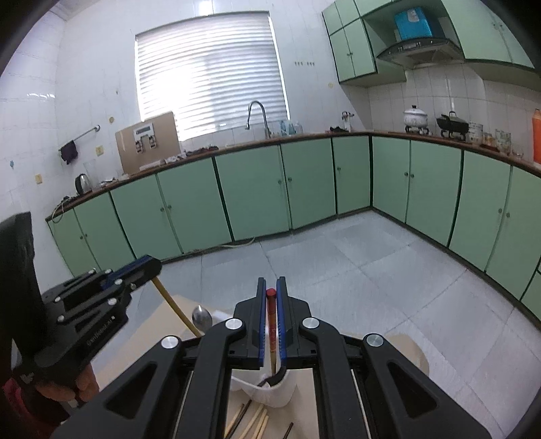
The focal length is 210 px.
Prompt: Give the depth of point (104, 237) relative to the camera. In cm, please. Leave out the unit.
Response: 131.3

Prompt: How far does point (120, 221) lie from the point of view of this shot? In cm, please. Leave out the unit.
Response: 132.6

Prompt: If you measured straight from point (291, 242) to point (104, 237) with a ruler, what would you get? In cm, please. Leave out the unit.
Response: 155.8

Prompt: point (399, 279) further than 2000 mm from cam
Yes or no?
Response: no

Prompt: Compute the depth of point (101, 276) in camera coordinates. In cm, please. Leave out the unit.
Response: 14.2

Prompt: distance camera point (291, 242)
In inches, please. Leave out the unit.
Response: 63.5

